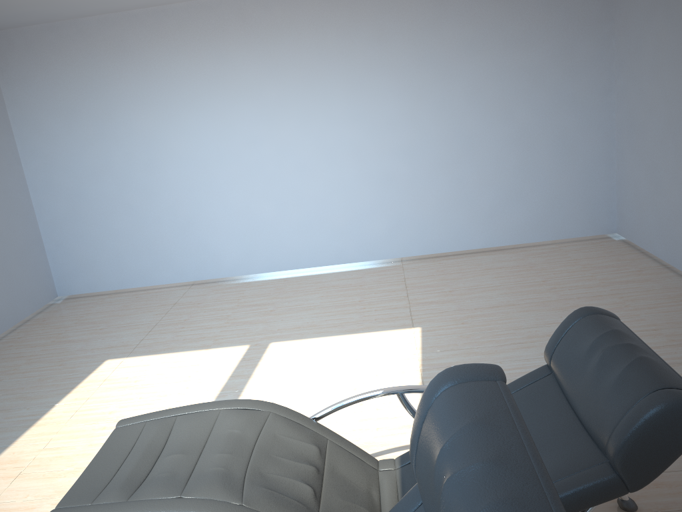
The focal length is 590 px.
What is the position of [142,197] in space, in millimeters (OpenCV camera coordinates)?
(-2172, -646, 6474)

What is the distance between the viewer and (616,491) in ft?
5.48

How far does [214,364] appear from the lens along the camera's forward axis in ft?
14.9

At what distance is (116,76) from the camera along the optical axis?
614cm

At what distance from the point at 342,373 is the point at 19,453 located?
2.08m

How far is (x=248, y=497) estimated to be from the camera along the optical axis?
1888 mm

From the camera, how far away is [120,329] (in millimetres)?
5596

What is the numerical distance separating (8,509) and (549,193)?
17.8 ft

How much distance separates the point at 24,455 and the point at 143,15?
434cm

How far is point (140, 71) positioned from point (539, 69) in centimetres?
407

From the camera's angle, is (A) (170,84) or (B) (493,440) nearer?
(B) (493,440)

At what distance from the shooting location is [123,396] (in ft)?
13.8

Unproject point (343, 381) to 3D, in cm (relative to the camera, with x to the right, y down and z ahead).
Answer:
(2, 84, 399)

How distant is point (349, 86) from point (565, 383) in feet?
15.0

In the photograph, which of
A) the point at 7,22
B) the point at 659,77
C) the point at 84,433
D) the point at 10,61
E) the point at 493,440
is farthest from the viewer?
the point at 10,61

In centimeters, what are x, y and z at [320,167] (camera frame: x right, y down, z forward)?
(-22, -95, 629)

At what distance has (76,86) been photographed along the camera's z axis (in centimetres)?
619

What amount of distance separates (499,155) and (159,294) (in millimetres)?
3966

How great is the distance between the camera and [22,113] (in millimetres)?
6292

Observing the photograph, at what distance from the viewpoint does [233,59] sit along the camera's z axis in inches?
238

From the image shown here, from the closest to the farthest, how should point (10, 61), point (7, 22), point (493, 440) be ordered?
point (493, 440)
point (7, 22)
point (10, 61)

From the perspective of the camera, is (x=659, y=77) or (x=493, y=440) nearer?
(x=493, y=440)

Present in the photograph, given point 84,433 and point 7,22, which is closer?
point 84,433
